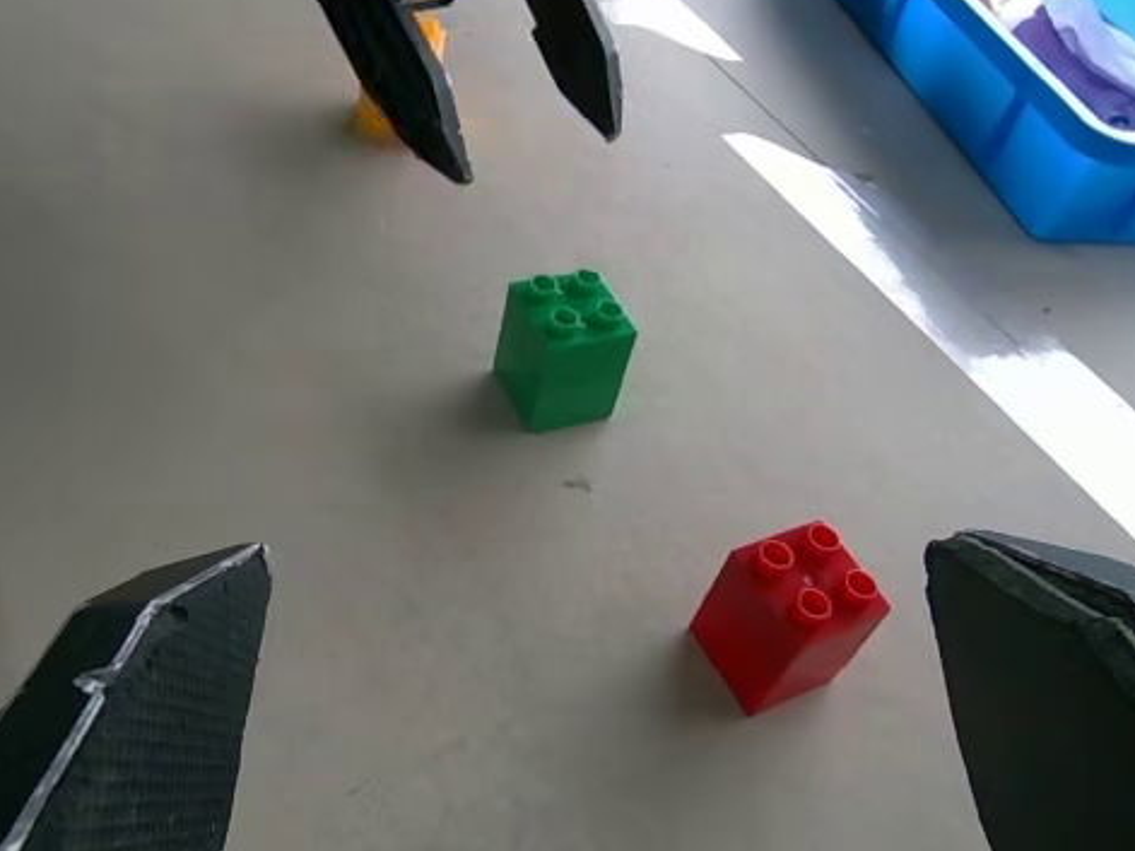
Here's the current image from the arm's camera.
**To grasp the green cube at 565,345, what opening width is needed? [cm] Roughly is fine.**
Approximately 4 centimetres.

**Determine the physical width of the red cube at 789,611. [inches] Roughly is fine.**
Approximately 2 inches.

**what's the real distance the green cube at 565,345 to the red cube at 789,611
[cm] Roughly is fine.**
Approximately 10 centimetres.

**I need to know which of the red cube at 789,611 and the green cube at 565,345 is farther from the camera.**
The green cube.

